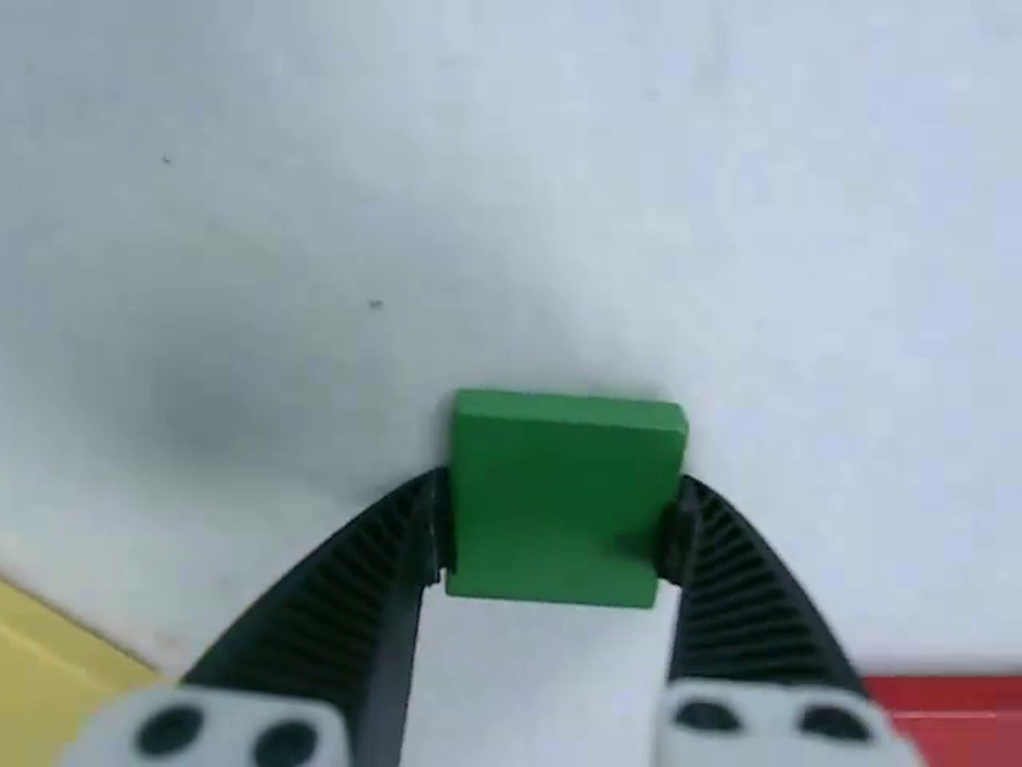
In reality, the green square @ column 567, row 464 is 4cm wide.
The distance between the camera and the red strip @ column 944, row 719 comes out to 13cm.
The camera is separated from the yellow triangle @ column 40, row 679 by 13cm.
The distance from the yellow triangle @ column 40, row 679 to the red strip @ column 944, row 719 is 17cm.
